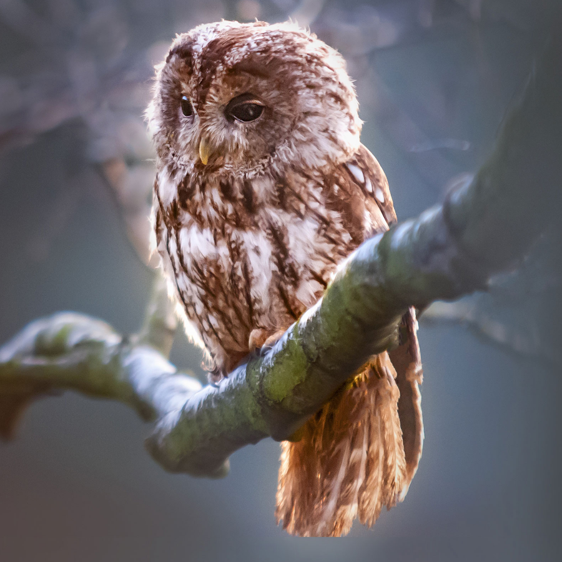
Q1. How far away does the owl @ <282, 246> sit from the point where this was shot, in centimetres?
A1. Roughly 51.3 centimetres from the viewpoint.

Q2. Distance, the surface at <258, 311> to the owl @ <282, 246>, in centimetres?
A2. That's roughly 5.0 centimetres.

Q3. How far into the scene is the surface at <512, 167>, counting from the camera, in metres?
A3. Around 0.338 metres.

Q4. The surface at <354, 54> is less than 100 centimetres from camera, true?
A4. Yep

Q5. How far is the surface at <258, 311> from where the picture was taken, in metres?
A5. About 0.531 metres.

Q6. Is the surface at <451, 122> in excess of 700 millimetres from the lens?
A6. Nope

